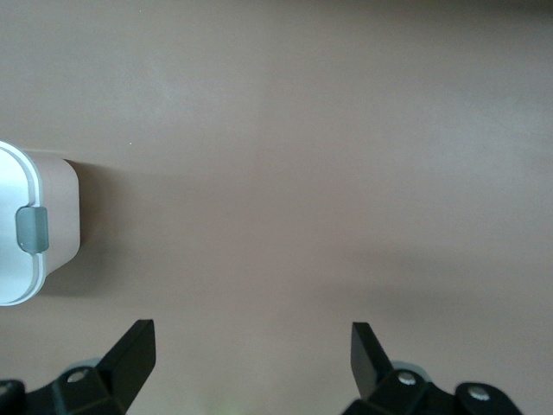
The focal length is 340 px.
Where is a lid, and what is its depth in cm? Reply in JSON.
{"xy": [23, 218], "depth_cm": 44.3}
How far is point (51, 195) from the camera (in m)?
0.49
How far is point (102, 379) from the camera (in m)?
0.11
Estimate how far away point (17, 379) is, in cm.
65.8
